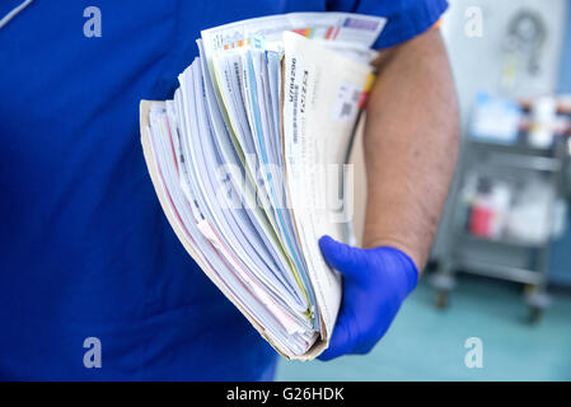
In camera coordinates, the barcode label at (x=346, y=102) has a depth of 93.0cm.
The folded document at (x=266, y=163) lies at roughly 77.7cm from the camera.
The camera depth at the blue latex glove is 88.4cm.
The range from the camera to the point at (x=360, y=290) is 88.4cm.
Measured in 3D, the distance from the folded document at (x=266, y=163) to the barcode label at (x=346, y=102) is 18.9cm.
Out of the point at (x=216, y=183) and the point at (x=416, y=62), the one further from the camera is the point at (x=416, y=62).
